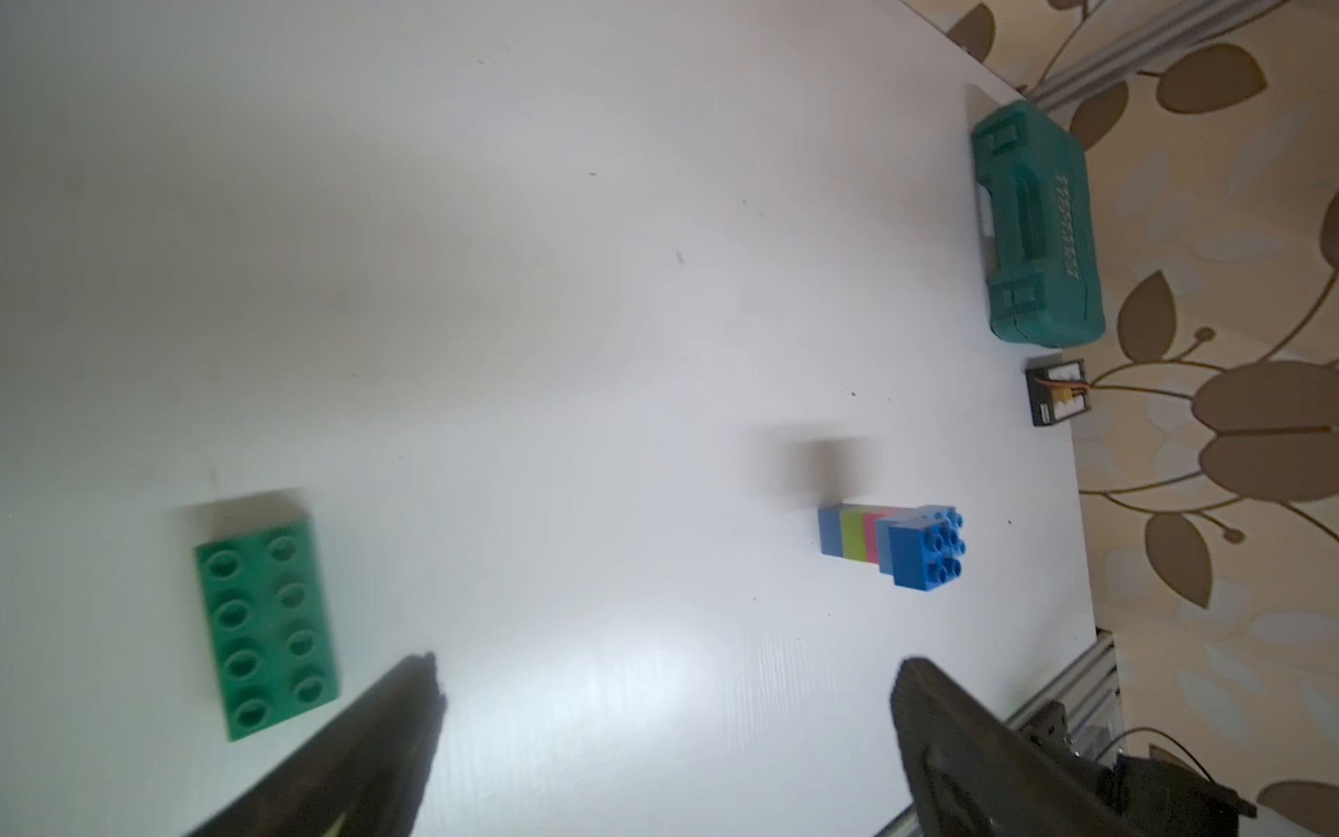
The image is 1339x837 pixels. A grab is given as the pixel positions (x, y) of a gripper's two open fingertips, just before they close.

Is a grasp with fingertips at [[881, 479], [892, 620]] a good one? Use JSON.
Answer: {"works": true}

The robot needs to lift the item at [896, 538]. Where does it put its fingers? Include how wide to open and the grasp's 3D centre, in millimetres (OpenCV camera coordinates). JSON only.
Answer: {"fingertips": [[891, 482], [912, 602]], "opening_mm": 71, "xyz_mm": [145, 73, 288]}

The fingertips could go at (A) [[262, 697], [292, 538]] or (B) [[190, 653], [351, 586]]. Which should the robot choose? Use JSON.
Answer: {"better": "B", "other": "too_narrow"}

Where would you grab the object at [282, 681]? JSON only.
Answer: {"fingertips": [[179, 648], [361, 589]]}

